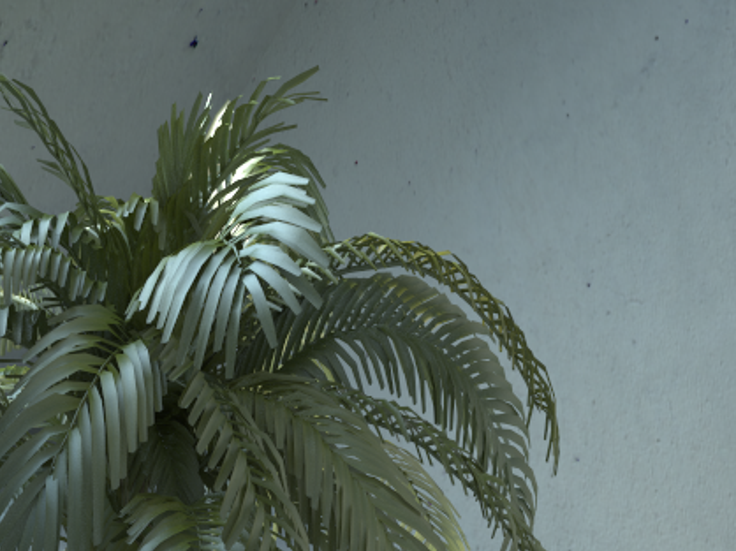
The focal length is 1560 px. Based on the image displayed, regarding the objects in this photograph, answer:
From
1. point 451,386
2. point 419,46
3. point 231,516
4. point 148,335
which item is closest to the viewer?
point 231,516

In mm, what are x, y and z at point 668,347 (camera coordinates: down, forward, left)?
(121, 2574, -500)

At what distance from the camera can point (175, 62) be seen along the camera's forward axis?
3.00 m

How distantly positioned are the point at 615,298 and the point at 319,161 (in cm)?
72

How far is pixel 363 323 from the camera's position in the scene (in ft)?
6.36

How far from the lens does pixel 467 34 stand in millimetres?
2811

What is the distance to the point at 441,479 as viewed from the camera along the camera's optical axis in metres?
2.91

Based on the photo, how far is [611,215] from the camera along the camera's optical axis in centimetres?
263

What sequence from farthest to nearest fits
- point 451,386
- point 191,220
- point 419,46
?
point 419,46, point 451,386, point 191,220

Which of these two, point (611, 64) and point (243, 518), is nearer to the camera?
point (243, 518)

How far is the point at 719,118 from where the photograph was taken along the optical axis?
8.16 ft

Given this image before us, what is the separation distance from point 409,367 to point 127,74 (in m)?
1.24

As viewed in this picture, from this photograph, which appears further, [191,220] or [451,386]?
[451,386]

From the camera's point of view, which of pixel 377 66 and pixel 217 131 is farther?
pixel 377 66

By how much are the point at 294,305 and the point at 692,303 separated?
1.22 metres

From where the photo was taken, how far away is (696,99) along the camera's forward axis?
2513mm

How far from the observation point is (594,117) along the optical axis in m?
2.64

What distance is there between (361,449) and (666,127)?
3.61 ft

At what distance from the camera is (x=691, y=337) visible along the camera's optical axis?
2.54 metres

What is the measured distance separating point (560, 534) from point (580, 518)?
0.05 metres

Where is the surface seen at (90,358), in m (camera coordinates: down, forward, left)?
(0.08, 1.60, 0.27)

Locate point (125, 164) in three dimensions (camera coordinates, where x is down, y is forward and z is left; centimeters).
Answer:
(-22, 314, 47)

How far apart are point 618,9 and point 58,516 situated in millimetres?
1484
